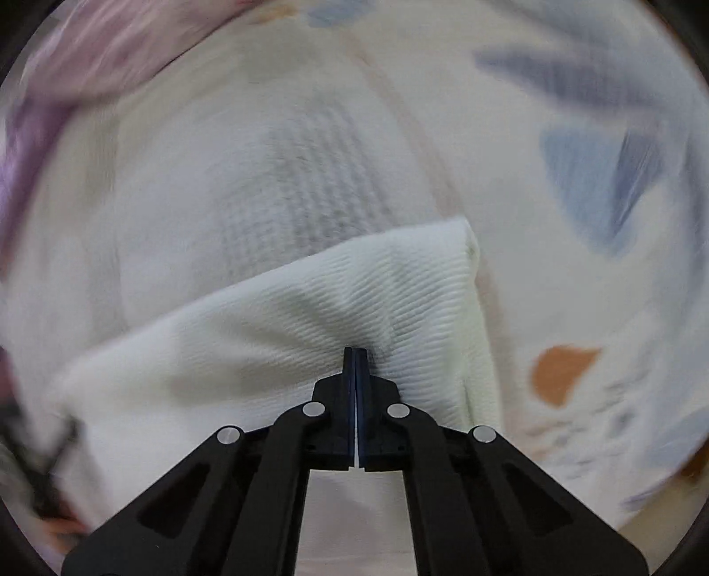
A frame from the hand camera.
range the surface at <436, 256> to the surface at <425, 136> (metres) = 0.063
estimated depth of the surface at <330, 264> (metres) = 0.115
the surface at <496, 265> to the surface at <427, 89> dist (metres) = 0.100
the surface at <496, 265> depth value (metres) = 0.110
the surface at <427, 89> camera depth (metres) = 0.115
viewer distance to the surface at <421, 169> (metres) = 0.117
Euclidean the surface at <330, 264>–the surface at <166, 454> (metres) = 0.180
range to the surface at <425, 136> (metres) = 0.116
